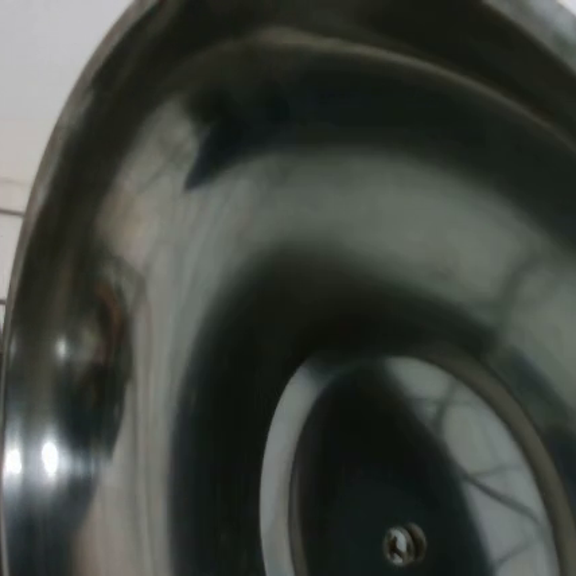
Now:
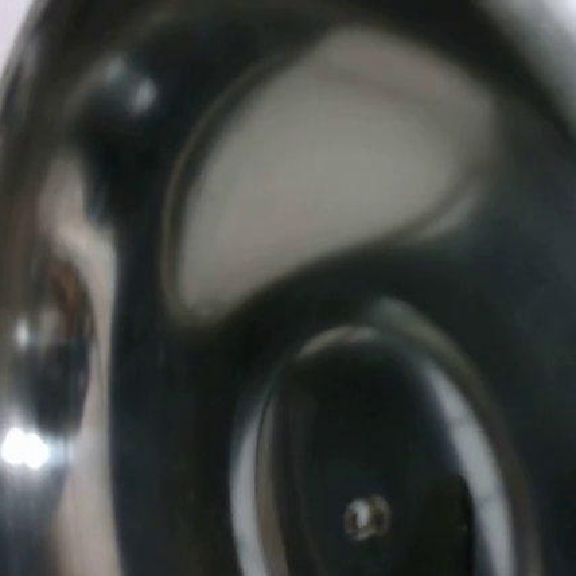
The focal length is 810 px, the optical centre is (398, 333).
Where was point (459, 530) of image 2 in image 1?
on the gripper
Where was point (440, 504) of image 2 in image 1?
on the gripper
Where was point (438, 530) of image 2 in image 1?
on the gripper
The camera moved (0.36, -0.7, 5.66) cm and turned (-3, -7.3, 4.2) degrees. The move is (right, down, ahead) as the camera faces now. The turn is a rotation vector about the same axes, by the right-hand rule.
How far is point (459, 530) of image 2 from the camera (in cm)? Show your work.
Match in image 1: it moves with the camera, so can't triangulate
Depth by eye ≈ 9.4 cm
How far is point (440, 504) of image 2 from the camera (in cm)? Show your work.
Match in image 1: it moves with the camera, so can't triangulate
Depth by eye ≈ 10.6 cm
